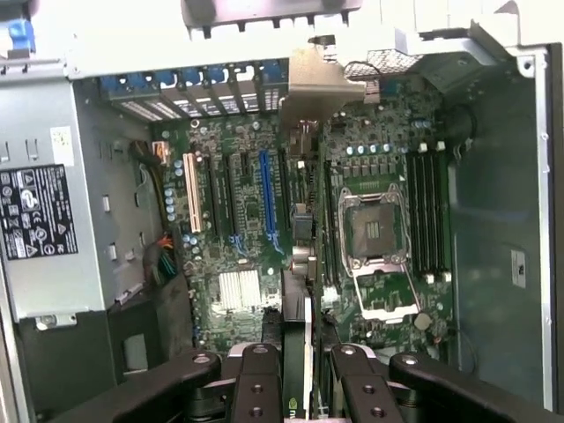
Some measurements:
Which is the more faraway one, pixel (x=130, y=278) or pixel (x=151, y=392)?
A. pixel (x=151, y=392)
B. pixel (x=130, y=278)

B.

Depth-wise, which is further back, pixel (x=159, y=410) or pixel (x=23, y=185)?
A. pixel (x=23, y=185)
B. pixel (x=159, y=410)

A.

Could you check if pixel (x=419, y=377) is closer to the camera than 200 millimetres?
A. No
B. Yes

B.

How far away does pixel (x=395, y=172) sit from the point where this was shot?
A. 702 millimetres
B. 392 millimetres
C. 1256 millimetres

B.

